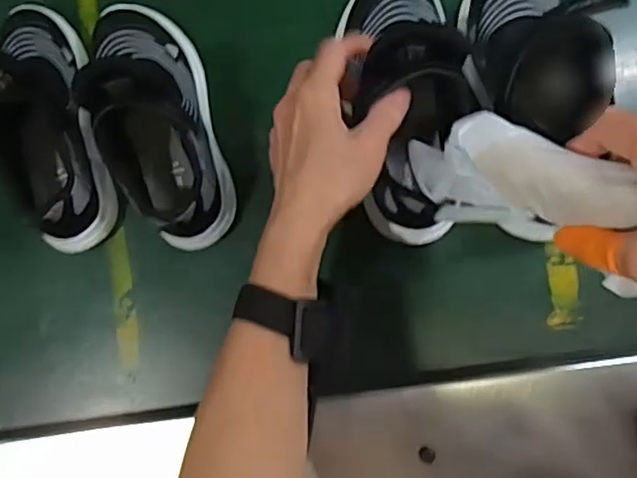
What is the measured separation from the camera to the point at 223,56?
49.5 cm

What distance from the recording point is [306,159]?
0.358 m

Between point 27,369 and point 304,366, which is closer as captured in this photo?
point 304,366

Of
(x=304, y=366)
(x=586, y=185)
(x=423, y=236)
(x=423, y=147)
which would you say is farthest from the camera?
(x=423, y=236)

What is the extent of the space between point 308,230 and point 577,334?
0.797ft

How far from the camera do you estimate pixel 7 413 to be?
49.2 cm

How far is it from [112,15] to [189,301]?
0.243 metres

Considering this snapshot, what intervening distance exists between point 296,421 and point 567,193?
183mm

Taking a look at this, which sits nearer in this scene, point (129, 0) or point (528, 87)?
point (528, 87)

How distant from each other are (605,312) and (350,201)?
0.227m

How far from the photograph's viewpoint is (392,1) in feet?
1.489

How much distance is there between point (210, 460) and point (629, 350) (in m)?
0.314

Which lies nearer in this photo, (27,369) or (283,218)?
(283,218)

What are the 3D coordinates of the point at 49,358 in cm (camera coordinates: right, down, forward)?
(-23.6, 10.5, 49.8)

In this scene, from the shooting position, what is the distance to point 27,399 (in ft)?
1.627

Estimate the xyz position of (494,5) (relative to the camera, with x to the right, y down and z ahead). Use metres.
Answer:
(0.123, -0.167, 0.454)

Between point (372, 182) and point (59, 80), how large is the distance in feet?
0.895

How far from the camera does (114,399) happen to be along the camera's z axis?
0.484 meters

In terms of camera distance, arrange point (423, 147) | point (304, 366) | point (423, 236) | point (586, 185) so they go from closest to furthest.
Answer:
point (586, 185) < point (304, 366) < point (423, 147) < point (423, 236)

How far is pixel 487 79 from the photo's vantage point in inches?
17.85

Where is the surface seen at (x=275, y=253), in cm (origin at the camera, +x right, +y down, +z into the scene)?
(-2.6, 0.9, 34.2)

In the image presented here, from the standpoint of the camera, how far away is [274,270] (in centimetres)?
33.7

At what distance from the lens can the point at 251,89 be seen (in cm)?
49.7
